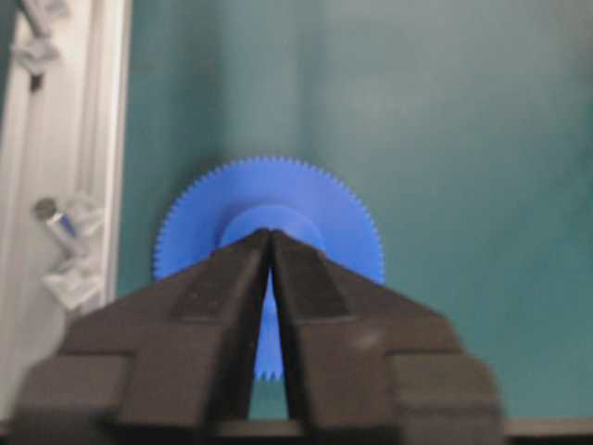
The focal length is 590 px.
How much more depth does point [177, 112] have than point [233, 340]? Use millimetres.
Roughly 244 mm.
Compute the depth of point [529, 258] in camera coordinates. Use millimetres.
Point [529, 258] sits about 336 mm away.
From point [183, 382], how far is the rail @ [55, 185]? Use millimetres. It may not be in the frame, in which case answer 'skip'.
roughly 233 mm
